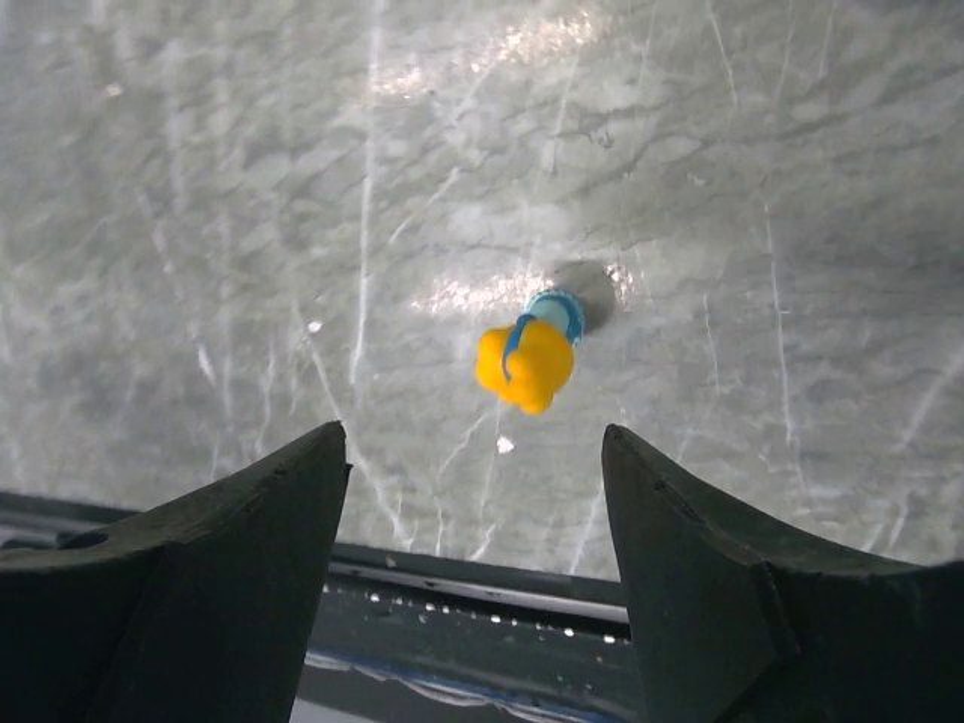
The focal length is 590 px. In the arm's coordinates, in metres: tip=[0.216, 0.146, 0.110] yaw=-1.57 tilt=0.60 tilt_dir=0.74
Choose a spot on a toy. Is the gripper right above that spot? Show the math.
Toy: pixel (527, 360)
Where the gripper would land: (543, 353)
Gap right in the picture ≈ -0.004 m
Gap up in the picture ≈ -0.001 m
Picture right, in the arm's axes = (cos(yaw), sin(yaw)) = (cos(-1.57), sin(-1.57)) = (0.001, -1.000)
Picture up, in the arm's axes = (-sin(yaw), cos(yaw)) = (1.000, 0.001)
Move = gap right × picture right + gap up × picture up = -0.004 × (0.001, -1.000) + (-0.001) × (1.000, 0.001) = (-0.001, 0.004) m
Goal = tip + move = (0.216, 0.146) + (-0.001, 0.004) = (0.215, 0.150) m
Length of the move = √((-0.001)² + 0.004²) = 0.004 m
Lined up (within 0.02 m)? 0.004 < 0.02, so yes
